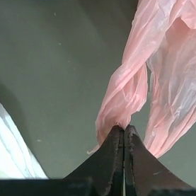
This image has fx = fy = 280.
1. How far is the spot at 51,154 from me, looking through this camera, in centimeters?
27.9cm
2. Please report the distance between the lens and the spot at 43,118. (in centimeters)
27.2cm
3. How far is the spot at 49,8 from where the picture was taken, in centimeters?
26.2cm
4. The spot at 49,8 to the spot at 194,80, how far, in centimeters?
15.0cm
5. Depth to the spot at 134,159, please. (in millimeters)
99mm
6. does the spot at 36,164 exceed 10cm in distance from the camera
yes
